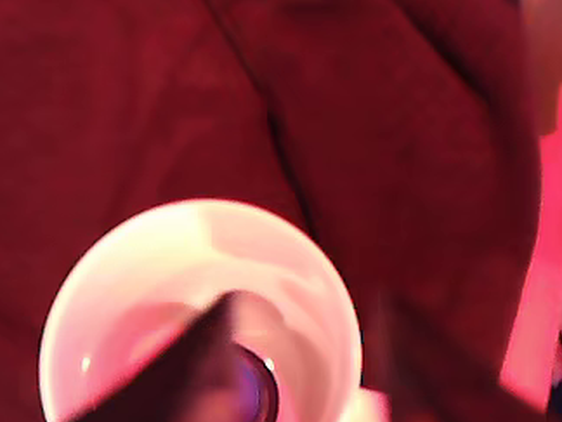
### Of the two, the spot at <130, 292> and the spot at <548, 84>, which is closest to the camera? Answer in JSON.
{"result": "spot at <130, 292>"}

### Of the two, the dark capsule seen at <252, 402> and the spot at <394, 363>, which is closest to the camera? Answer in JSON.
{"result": "spot at <394, 363>"}

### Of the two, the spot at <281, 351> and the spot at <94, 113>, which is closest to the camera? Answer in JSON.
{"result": "spot at <281, 351>"}

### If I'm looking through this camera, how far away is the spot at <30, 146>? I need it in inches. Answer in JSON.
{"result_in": 11.9}

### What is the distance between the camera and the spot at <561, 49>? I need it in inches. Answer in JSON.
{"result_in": 13.6}

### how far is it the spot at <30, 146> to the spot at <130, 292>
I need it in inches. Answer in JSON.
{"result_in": 3.9}

